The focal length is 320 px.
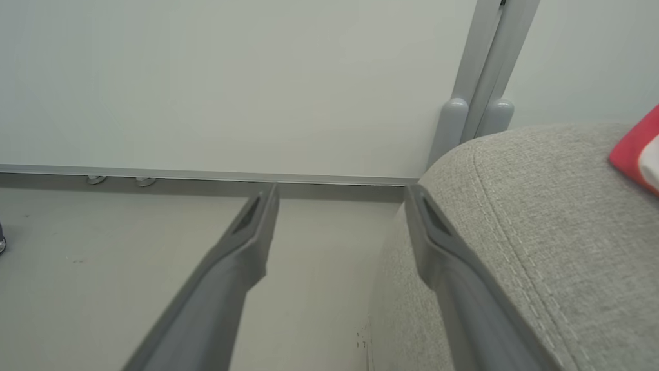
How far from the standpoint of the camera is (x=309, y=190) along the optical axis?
24.70 inches

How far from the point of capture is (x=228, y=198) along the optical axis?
1.996ft

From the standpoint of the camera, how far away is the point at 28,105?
506 mm

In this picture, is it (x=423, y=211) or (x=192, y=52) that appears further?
(x=192, y=52)

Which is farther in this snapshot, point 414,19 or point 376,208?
point 376,208

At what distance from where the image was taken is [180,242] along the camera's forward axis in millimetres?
527

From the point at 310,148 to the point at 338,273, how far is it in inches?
8.13

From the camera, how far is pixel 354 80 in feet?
1.532

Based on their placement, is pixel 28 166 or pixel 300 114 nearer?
pixel 300 114

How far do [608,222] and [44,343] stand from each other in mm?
578

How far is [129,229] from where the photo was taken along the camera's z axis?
548mm

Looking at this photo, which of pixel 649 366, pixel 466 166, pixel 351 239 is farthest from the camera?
pixel 351 239

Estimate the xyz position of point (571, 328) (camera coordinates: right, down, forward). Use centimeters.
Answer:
(8.6, 5.0, 11.0)

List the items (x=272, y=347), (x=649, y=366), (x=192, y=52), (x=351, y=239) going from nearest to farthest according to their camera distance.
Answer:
(x=649, y=366) < (x=272, y=347) < (x=192, y=52) < (x=351, y=239)

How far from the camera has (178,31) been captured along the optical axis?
436mm

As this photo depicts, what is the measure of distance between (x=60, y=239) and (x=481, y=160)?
2.121 ft

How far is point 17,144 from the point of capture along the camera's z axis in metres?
0.553

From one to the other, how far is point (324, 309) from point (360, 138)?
265 millimetres

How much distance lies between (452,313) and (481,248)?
3.70 inches

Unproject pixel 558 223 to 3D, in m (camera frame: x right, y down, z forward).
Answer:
(0.103, 0.017, 0.142)

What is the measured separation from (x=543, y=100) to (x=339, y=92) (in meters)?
0.304

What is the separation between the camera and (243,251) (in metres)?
0.088

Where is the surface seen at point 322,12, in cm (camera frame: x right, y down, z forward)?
(-0.9, -22.2, 41.8)
